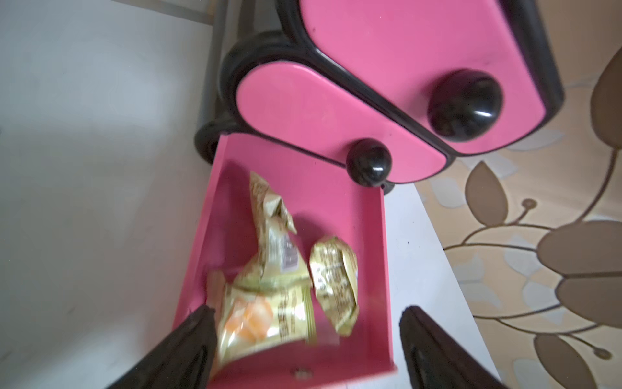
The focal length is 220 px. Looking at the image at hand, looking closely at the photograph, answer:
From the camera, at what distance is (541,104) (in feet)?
0.40

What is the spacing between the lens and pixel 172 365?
0.07 metres

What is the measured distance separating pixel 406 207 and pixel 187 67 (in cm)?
33.7

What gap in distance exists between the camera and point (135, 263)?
0.13 metres

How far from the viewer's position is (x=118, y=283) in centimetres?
12.5

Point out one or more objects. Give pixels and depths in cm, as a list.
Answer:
- long crumpled packet [273, 235]: 14.7 cm

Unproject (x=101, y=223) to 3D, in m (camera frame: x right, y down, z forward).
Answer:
(-0.123, 0.016, 0.128)

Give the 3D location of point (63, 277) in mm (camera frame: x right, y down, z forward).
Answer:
(-129, 41, 113)

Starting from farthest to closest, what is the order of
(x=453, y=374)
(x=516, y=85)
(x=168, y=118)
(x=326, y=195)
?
1. (x=326, y=195)
2. (x=168, y=118)
3. (x=516, y=85)
4. (x=453, y=374)

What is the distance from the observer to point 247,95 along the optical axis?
10.9 cm

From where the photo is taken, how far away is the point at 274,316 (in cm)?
13.6

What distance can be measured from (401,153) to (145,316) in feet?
0.63

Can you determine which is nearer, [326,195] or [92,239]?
[92,239]

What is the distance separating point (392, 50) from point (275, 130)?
0.238 feet

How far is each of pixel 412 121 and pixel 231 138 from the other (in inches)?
5.04

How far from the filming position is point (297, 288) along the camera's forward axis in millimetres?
150

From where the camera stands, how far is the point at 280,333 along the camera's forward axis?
136mm

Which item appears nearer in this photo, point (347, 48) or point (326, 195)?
point (347, 48)
